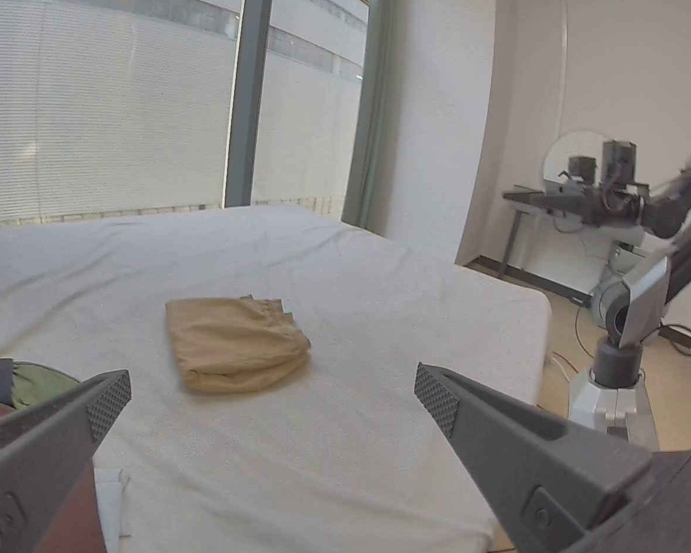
> What's nearer the camera in this picture, the spot at pixel [244, 103] or the spot at pixel [449, 386]? Answer in a sentence.
Of the spot at pixel [244, 103] and the spot at pixel [449, 386], the one in front from the camera's view is the spot at pixel [449, 386].
> For my depth test, please say which of the spot at pixel [456, 420] and the spot at pixel [363, 13] is the farther object. Answer in a sentence.
When the spot at pixel [456, 420] and the spot at pixel [363, 13] are compared by camera distance, the farther is the spot at pixel [363, 13].
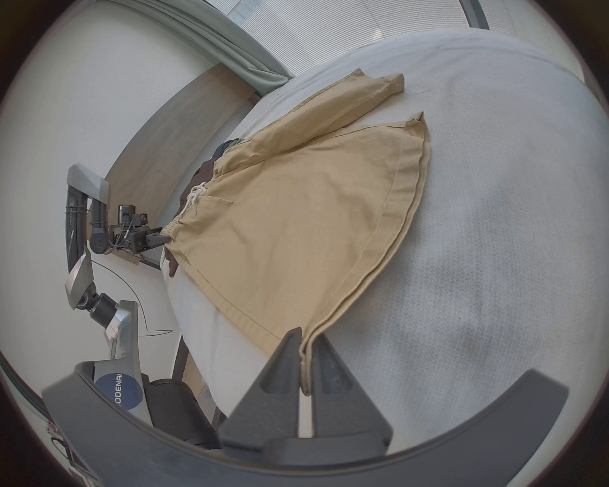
> What's nearer the camera in this picture, the spot at pixel [183, 185] or the spot at pixel [442, 250]? Answer in a sentence.
Of the spot at pixel [183, 185] and the spot at pixel [442, 250], the one in front from the camera's view is the spot at pixel [442, 250].
> For my depth test, please say which of the spot at pixel [231, 265] and the spot at pixel [444, 253] is the farther object. Answer in a sentence.
When the spot at pixel [231, 265] and the spot at pixel [444, 253] are compared by camera distance, the farther is the spot at pixel [231, 265].
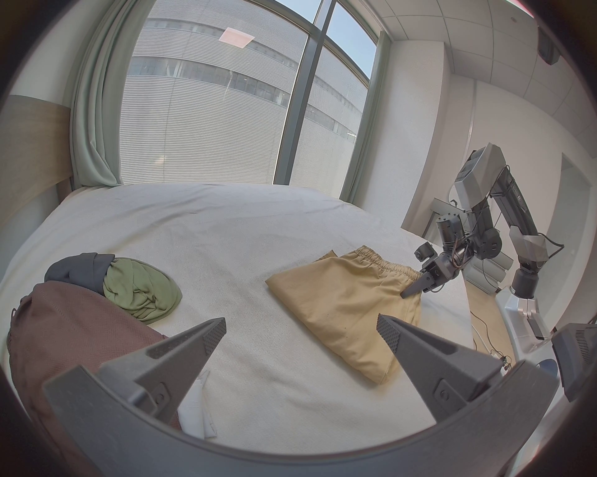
> What's nearer the camera in this picture, the spot at pixel [246, 219] or the spot at pixel [169, 232]? Answer in a sentence.
Of the spot at pixel [246, 219] and the spot at pixel [169, 232], the one in front from the camera's view is the spot at pixel [169, 232].
> For my depth test, please say which of the spot at pixel [162, 146] and the spot at pixel [239, 152] is the farther object. Answer in a sentence.
When the spot at pixel [162, 146] and the spot at pixel [239, 152] are compared by camera distance, the farther is the spot at pixel [239, 152].
